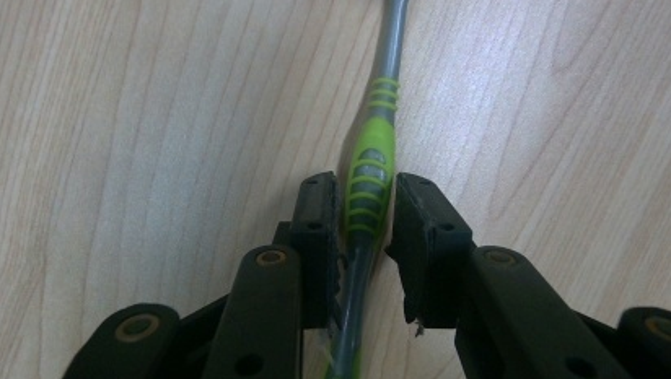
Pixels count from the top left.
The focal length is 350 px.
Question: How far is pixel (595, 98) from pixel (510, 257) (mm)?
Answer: 75

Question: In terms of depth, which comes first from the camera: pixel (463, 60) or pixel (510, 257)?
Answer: pixel (510, 257)

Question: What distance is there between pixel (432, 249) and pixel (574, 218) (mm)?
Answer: 73

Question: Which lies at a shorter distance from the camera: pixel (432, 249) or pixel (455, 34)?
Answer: pixel (432, 249)

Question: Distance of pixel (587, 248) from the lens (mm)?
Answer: 117

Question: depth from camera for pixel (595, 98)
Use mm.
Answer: 111

